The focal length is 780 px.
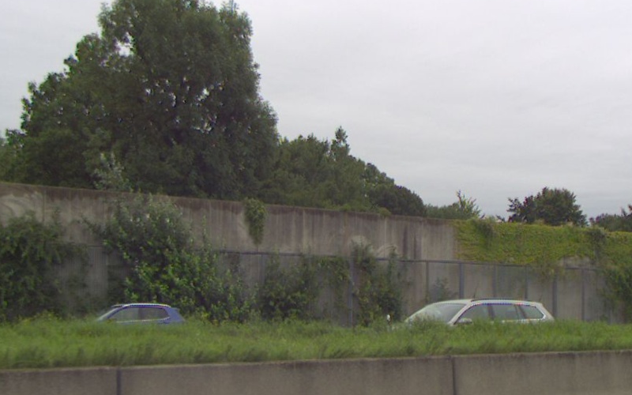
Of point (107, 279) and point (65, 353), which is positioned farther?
point (107, 279)

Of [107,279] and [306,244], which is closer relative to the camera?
[107,279]

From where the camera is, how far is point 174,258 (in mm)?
32851

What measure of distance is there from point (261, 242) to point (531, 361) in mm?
28826

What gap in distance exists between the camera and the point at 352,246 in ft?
130

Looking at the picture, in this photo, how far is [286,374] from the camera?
675cm

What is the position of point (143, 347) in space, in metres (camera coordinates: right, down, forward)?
(-1.44, 1.20, 6.32)

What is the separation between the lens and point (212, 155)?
3878 centimetres

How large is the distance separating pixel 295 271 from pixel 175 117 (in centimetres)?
896

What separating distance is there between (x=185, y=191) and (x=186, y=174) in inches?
35.5

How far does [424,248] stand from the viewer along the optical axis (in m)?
42.5

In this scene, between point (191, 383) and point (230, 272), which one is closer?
point (191, 383)

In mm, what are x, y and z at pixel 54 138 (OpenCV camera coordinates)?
(-14795, -3184, 43735)

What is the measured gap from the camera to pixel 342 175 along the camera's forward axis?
152 feet

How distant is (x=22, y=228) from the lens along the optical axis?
29.5 m

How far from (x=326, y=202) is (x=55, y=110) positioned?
18253 mm

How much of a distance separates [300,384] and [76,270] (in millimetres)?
26331

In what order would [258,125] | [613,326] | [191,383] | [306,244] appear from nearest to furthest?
[191,383] < [613,326] < [306,244] < [258,125]

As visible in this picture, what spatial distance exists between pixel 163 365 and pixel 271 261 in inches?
1166

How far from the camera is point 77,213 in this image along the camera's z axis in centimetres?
3218

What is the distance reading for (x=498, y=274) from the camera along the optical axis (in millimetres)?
45068

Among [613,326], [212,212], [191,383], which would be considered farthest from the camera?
[212,212]

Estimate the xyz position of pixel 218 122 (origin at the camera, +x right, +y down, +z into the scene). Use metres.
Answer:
(-5.07, -3.65, 40.49)
